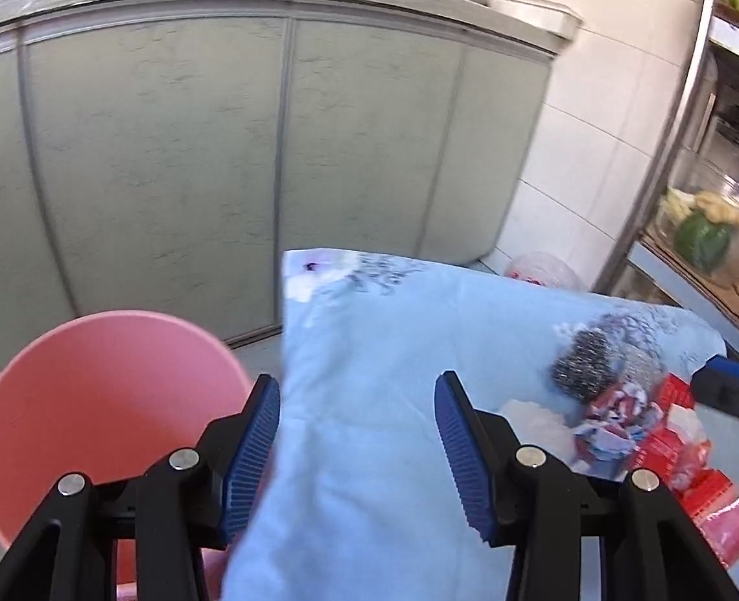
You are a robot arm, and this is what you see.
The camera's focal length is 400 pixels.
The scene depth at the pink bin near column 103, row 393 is 30.1 cm.
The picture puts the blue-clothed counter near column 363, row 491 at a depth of 22.6 cm.
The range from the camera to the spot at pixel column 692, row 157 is 46.4 cm.
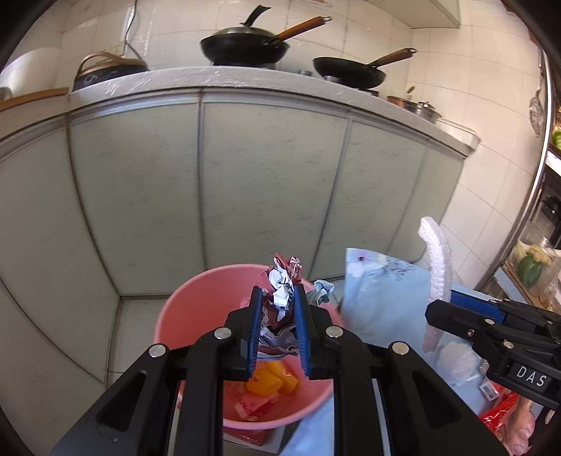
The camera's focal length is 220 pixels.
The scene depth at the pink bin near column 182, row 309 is 25.9 cm.
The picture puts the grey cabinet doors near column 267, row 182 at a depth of 57.7 cm.
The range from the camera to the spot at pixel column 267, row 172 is 55.8 cm.
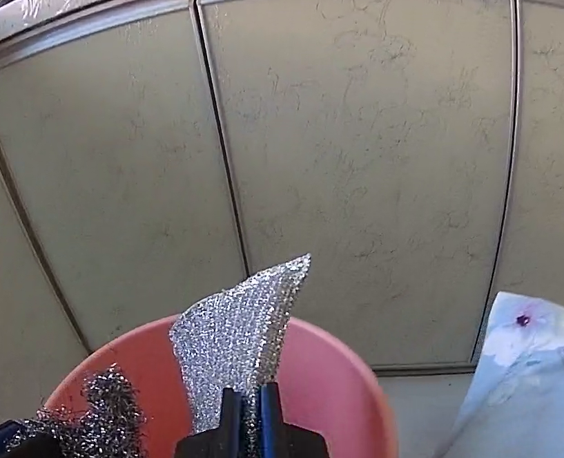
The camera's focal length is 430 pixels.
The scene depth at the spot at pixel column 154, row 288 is 70.3 cm.
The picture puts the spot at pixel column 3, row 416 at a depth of 53.2 cm.
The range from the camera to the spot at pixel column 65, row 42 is 49.1 cm.
